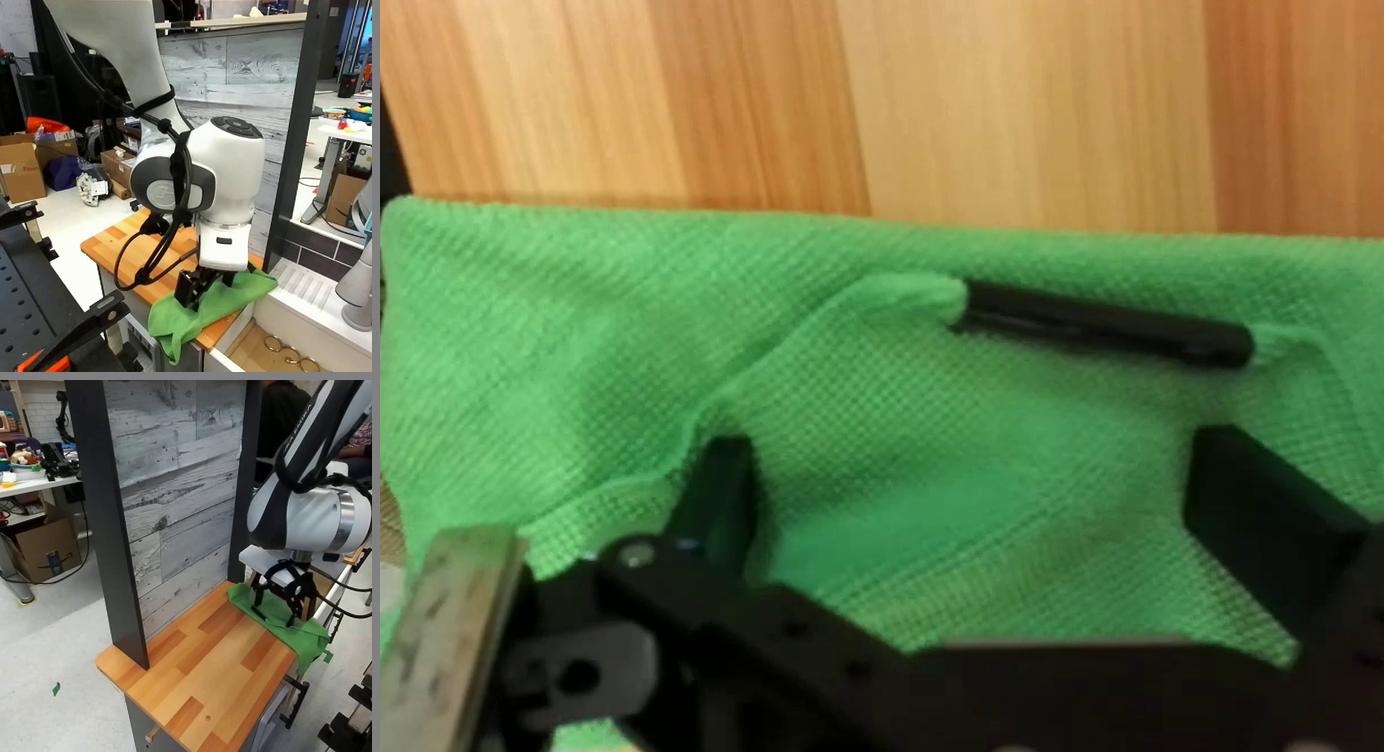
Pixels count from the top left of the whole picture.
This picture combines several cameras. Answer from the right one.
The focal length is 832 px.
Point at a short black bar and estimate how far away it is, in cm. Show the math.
Position in the image: (1103, 324)
Edge pixels: (967, 304), (1253, 349)
Size in pixels = √((1253 - 967)² + (349 - 304)²) = 290 px
True size ≈ 5.2 cm
Depth = focal length · true size / size in pixels = 832 · 5.2 / 290 = 14.9 cm
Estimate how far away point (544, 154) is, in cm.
15.4
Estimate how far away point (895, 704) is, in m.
0.076
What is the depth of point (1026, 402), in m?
0.158
